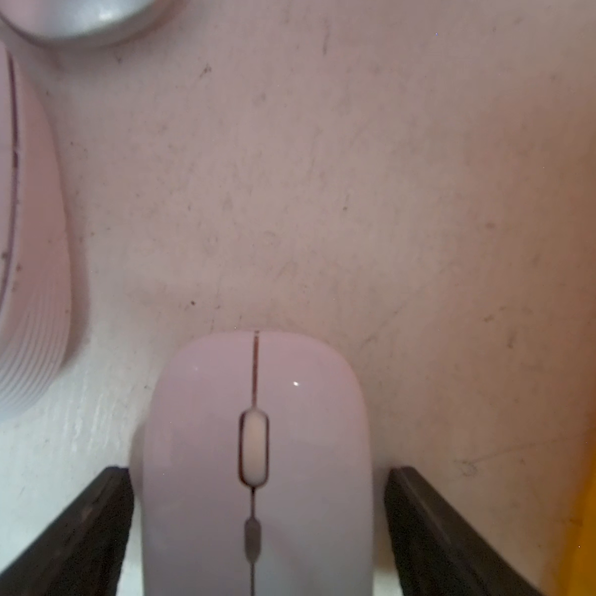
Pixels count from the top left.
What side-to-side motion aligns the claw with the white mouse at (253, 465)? left: 4 mm
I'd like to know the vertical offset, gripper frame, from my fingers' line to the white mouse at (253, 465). up: 20 mm
